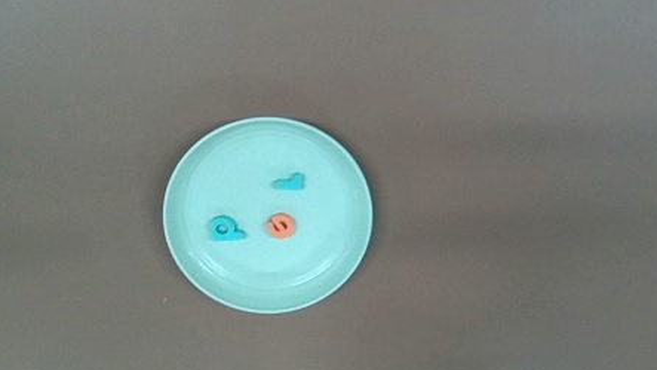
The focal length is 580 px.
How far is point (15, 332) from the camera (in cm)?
59.3
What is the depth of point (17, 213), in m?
0.556
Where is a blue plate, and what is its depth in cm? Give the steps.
Pixel: (269, 202)
Edge pixels: (163, 215), (371, 215)
Size in pixels = 371 - 163 = 208 px
Physical size: about 19.8 cm
Distance = focal length * physical size / size in pixels = 580 * 19.8 / 208 = 55.2 cm
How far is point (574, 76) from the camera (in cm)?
55.2
